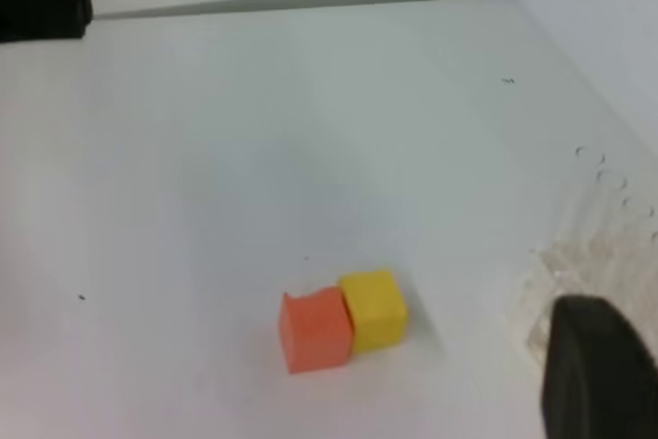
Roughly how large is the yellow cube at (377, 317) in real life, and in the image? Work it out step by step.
Physical span ≈ 5.0 cm
Edges: (367, 273), (384, 347)
Span in the image = √((384 − 367)² + (347 − 273)²) = 76 px
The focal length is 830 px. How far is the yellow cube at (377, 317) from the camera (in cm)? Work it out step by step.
Depth = focal length × physical span ÷ span in the image = 830 × 5.0 ÷ 76 = 54.6 cm
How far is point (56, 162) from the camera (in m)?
0.637
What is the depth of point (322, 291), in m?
0.539
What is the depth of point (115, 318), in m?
0.546
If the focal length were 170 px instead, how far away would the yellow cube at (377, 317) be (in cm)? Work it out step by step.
Depth = focal length × physical span ÷ span in the image = 170 × 5.0 ÷ 76 = 11.2 cm
